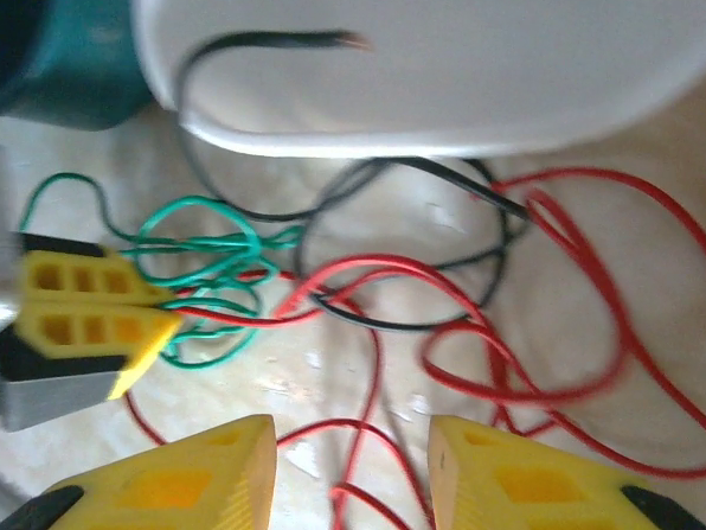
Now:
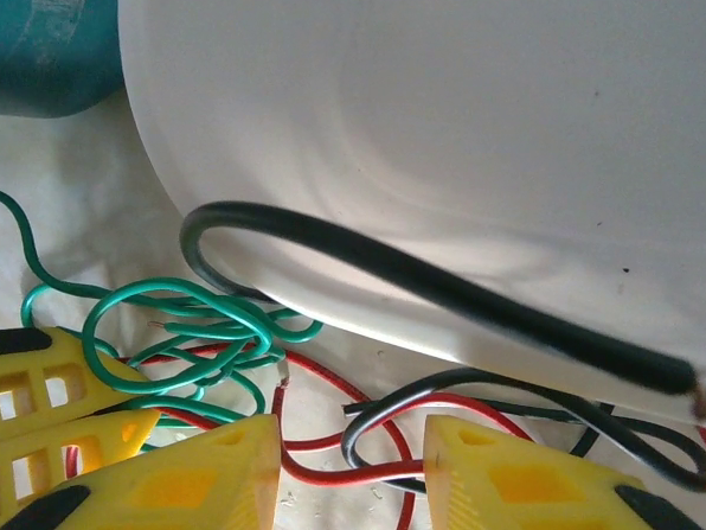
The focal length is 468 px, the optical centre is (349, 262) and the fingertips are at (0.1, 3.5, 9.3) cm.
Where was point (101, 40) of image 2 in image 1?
[133, 64]
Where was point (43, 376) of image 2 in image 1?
[102, 273]
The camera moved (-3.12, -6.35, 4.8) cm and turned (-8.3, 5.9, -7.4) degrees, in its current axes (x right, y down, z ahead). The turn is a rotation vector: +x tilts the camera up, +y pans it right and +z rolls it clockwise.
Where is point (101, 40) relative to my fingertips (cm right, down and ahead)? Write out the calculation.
Match in image 1: (133, 64)
Lens distortion: small
With the camera's turn undone = (133, 64) rotated by (8.3, -5.9, 7.4) degrees = (86, -70)
Shift in y = -70 - 40 = -110 px
Pixels from centre = -70 - 262 = -332 px
Depth = (focal length * move down - pixels from centre * move ahead) / shift = (468 * (-6.35) - (-332) * 4.8) / (-110) = (-2971.8 - (-1593.6)) / (-110) = -1378.2 / (-110) = 12.5 cm
Right of the camera = (x - centre x) * depth / focal length = (101 - 349) * 12.5 / 468 = -6.6 cm
Down from the camera = (y - centre y) * depth / focal length = (40 - 262) * 12.5 / 468 = -5.9 cm
From the fingertips = (right, down, depth) - fingertips = (-6.6, -5.9, 12.5) - (0.1, 3.5, 9.3) = (-6.7, -9.4, 3.2) cm
Is that point where the fingertips would close? no
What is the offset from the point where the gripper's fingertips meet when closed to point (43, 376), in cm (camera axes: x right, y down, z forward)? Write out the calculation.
Match in image 1: (102, 273)
Lens distortion: small
With the camera's turn undone = (102, 273) rotated by (8.3, -5.9, 7.4) degrees = (38, 166)
Shift in y = 166 - 376 = -210 px
Pixels from centre = 166 - 262 = -96 px
Depth = (focal length * move down - pixels from centre * move ahead) / shift = (468 * (-6.35) - (-96) * 4.8) / (-210) = (-2971.8 - (-460.8)) / (-210) = -2511 / (-210) = 12.0 cm
Right of the camera ~ -8.0 cm
Down from the camera ~ 3.0 cm
From the fingertips = (right, down, depth) - fingertips = (-8.0, 3.0, 12.0) - (0.1, 3.5, 9.3) = (-8.1, -0.5, 2.7) cm
Is that point where the fingertips would close? no
